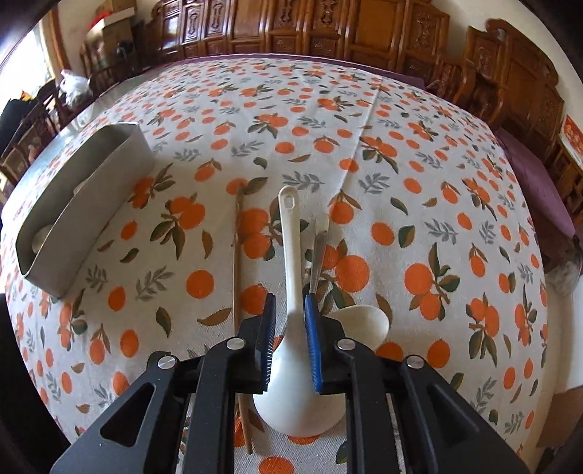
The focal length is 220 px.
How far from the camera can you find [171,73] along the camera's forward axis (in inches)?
18.70

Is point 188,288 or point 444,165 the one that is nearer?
point 188,288

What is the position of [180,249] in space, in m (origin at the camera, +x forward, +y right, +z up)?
(0.163, -0.087, -0.003)

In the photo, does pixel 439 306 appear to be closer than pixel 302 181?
Yes

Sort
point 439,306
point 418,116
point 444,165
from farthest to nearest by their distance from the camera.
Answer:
point 418,116 > point 444,165 > point 439,306

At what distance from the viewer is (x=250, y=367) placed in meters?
0.07

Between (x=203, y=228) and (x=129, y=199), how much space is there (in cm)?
11.2

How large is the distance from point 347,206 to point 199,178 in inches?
5.61

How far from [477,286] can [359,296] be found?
0.12 metres

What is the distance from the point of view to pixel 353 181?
19.8cm

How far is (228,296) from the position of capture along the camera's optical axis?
14.5cm

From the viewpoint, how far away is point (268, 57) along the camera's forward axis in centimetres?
82.1

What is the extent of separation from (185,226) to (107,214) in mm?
104

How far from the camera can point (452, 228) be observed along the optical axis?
17.2cm

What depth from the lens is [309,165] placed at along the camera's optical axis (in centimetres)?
20.8

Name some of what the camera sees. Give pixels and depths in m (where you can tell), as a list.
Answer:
- metal tray (54,226)
- metal utensil (319,251): 0.162 m
- brown chopstick (237,263): 0.158 m
- white ceramic spoon (291,255): 0.142 m

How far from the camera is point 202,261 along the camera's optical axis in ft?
0.52

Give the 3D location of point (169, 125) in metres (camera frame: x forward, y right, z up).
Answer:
(0.268, -0.183, 0.182)
